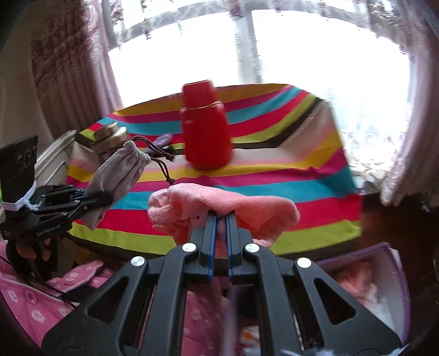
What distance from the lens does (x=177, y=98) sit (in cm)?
62.6

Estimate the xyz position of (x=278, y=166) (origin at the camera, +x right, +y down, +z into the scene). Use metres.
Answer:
(0.141, -0.025, 0.403)

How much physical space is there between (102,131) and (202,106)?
30.9cm

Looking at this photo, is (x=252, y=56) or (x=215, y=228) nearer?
(x=215, y=228)

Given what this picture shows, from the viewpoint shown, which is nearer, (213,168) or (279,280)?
(279,280)

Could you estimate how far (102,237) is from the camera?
0.289m

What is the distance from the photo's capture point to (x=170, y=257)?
6.9 cm

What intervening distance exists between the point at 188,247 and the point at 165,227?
2.72 inches

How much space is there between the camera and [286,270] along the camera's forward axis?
2.62 inches

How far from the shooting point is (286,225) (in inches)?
4.94

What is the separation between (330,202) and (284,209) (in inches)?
10.17

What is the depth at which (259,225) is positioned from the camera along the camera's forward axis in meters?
0.126

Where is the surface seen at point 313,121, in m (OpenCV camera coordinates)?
(0.237, -0.141, 0.369)

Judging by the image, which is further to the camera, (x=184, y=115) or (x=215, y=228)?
(x=184, y=115)

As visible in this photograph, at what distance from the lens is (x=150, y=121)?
0.638 m

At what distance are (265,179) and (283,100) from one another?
1.009ft

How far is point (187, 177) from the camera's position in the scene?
1.443 ft
